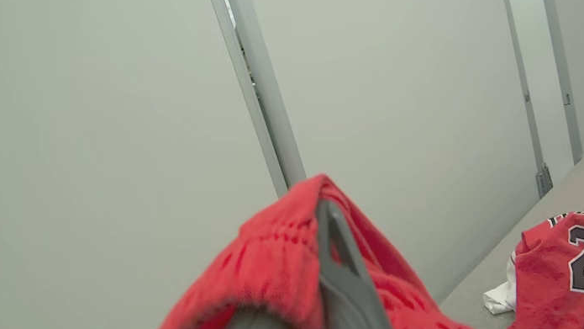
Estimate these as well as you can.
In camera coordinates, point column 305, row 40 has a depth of 79 centimetres.
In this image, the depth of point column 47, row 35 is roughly 54 centimetres.
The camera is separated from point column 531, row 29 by 121 centimetres.
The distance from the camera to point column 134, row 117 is 59 centimetres.
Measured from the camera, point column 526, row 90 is 131 centimetres away.
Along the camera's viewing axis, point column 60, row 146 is 54 centimetres out.
